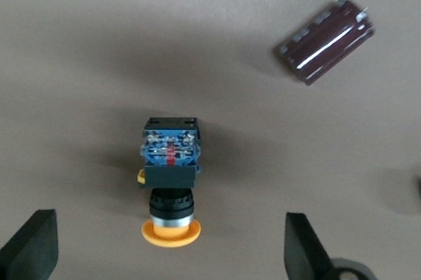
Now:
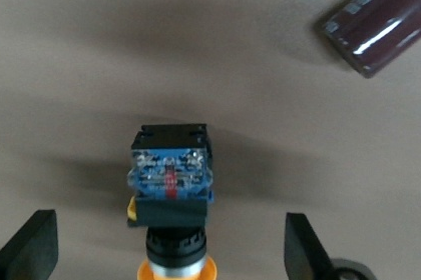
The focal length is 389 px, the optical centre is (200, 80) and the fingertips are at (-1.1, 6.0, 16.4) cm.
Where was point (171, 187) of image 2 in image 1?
[170, 158]
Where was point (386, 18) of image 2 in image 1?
[317, 45]
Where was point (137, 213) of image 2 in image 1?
[146, 177]
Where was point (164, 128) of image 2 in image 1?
[166, 118]
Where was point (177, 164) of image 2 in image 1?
[176, 141]
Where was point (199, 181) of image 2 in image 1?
[191, 154]
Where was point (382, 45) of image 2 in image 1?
[316, 63]
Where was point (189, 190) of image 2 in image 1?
[184, 160]
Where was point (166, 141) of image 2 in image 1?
[168, 125]
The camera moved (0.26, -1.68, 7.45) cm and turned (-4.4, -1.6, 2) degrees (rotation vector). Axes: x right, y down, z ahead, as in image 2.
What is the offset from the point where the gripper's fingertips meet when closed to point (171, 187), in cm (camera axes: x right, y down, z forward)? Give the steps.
Same point in image 1: (170, 158)
Lens distortion: small
Corrected for the turn = (170, 158) rotated by (4.4, 1.6, -2) degrees = (183, 128)
Shift in y = 128 - 187 = -59 px
Pixels from centre = 128 - 80 = 48 px
Depth = (focal length * move down - pixels from centre * move ahead) / shift = (389 * (-1.68) - 48 * 7.45) / (-59) = (-653.52 - 357.6) / (-59) = -1011.12 / (-59) = 17.1 cm
Right of the camera = (x - centre x) * depth / focal length = (171 - 200) * 17.1 / 389 = -1.3 cm
Down from the camera = (y - centre y) * depth / focal length = (187 - 80) * 17.1 / 389 = 4.7 cm
From the fingertips = (right, down, depth) - fingertips = (-1.3, 4.7, 17.1) - (-1.1, 6.0, 16.4) = (-0.2, -1.3, 0.7) cm
Between the fingers? maybe
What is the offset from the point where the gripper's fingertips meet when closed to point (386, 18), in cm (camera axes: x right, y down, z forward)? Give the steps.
Same point in image 1: (317, 45)
Lens distortion: small
Corrected for the turn = (317, 45) rotated by (4.4, 1.6, -2) degrees = (328, 10)
Shift in x = 328 - 386 = -58 px
Pixels from centre = 328 - 200 = 128 px
Depth = (focal length * move right - pixels from centre * move ahead) / shift = (389 * 0.26 - 128 * 7.45) / (-58) = (101.14 - 953.6) / (-58) = -852.46 / (-58) = 14.7 cm
Right of the camera = (x - centre x) * depth / focal length = (386 - 200) * 14.7 / 389 = 7.0 cm
Down from the camera = (y - centre y) * depth / focal length = (18 - 80) * 14.7 / 389 = -2.3 cm
From the fingertips = (right, down, depth) - fingertips = (7.0, -2.3, 14.7) - (-1.1, 6.0, 16.4) = (8.1, -8.3, -1.7) cm
Between the fingers? no
